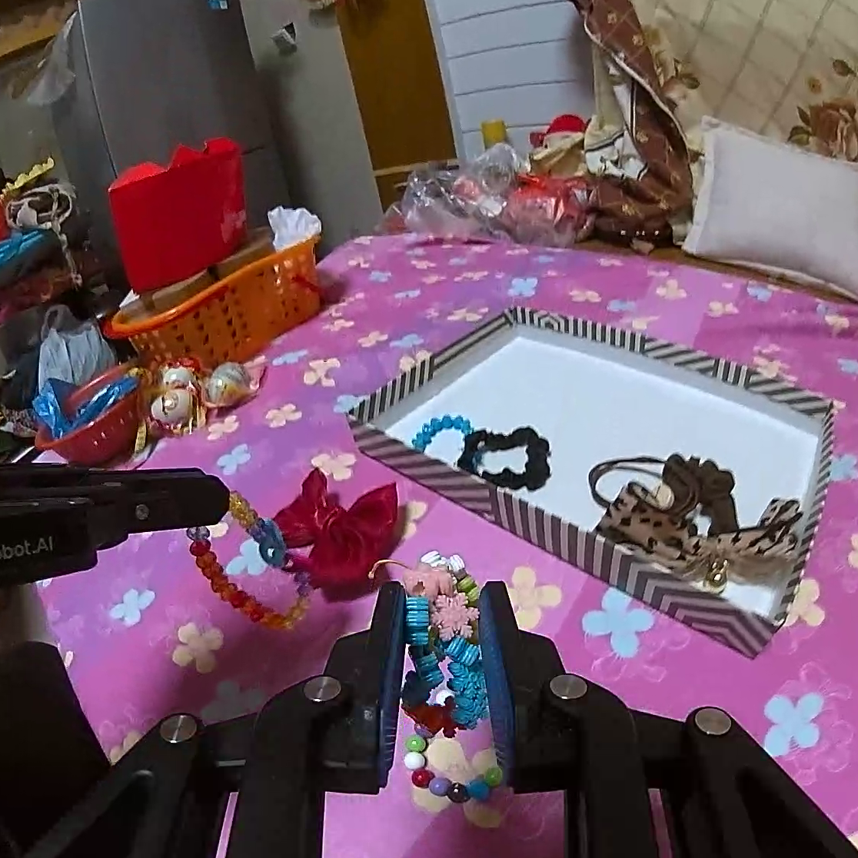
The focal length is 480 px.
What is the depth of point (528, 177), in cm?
89.0
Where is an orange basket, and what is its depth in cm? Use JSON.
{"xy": [234, 317], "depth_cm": 55.9}
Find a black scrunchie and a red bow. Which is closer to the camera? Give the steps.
Black scrunchie: pixel (477, 442), depth ≈ 34.0 cm
Red bow: pixel (349, 540), depth ≈ 28.9 cm
Compare the depths: 28.9 < 34.0
Answer: red bow
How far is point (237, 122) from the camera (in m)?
1.072
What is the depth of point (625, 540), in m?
0.232
